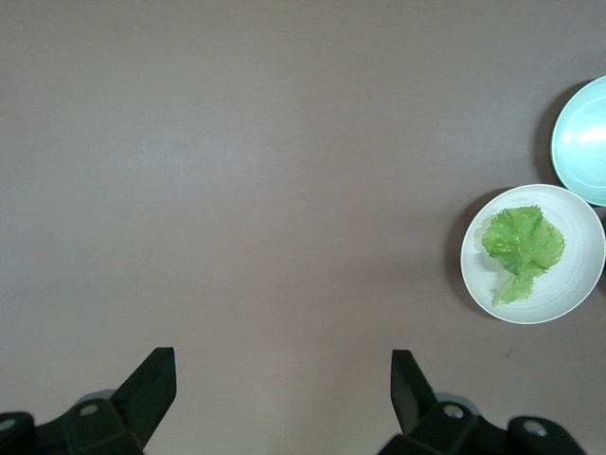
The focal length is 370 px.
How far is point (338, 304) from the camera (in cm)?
62.6
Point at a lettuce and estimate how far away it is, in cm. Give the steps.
Location: (521, 239)
Endpoints: (517, 207), (532, 291)
Apparent size = sqrt((532 - 517)**2 + (291 - 207)**2) = 85 px
Real size ~ 13.9 cm
Depth = focal length * real size / apparent size = 370 * 13.9 / 85 = 60.5 cm
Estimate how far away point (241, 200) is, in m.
0.606
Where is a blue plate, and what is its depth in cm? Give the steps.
Location: (579, 132)
Endpoints: (578, 92), (578, 194)
Apparent size = 194 - 92 = 102 px
Real size ~ 15.4 cm
Depth = focal length * real size / apparent size = 370 * 15.4 / 102 = 55.9 cm
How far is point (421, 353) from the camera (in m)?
0.634
